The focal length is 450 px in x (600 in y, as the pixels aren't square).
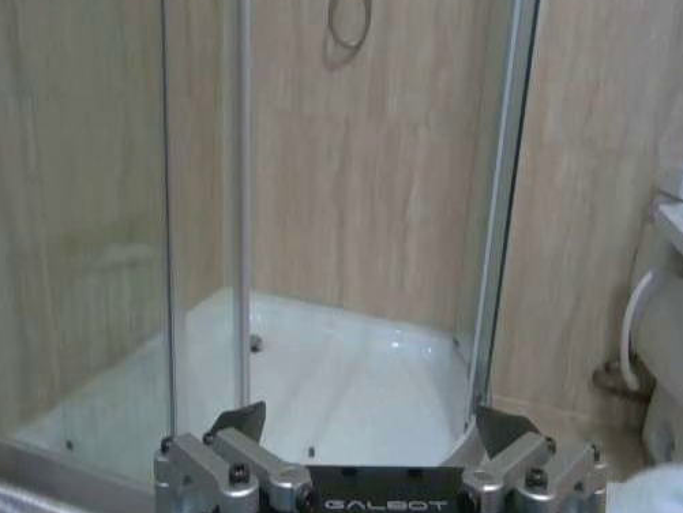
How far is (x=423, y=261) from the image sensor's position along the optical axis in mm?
1369

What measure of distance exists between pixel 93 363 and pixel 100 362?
1.4 cm

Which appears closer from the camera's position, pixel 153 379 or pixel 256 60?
pixel 153 379

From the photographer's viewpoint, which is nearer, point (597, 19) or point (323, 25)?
point (597, 19)

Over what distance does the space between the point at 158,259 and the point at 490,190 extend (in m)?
0.637

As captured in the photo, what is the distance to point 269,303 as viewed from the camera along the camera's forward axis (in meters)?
1.491

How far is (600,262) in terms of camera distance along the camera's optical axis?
4.131 ft

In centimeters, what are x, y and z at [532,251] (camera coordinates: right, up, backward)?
(56.3, 1.1, -130.1)

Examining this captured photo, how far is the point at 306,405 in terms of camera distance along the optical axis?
110.8cm

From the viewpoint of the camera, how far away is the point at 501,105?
0.872 metres

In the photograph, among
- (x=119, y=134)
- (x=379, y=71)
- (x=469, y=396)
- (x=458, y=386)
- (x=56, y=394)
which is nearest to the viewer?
(x=119, y=134)

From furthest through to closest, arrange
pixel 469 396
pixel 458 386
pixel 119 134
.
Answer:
pixel 458 386 > pixel 469 396 > pixel 119 134

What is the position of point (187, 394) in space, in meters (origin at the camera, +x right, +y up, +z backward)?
(-0.235, -0.159, -0.684)

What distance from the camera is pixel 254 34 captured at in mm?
1378

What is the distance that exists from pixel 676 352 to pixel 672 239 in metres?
0.202

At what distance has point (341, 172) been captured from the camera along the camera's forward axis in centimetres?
139.8

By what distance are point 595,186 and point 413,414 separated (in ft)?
2.309

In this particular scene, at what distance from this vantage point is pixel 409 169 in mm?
1344

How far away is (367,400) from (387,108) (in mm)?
642

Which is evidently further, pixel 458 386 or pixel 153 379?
pixel 458 386

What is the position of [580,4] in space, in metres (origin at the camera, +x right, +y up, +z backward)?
(0.637, 0.503, -1.183)

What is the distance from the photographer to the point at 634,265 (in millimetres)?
1218

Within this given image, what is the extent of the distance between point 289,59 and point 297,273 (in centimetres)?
50.6
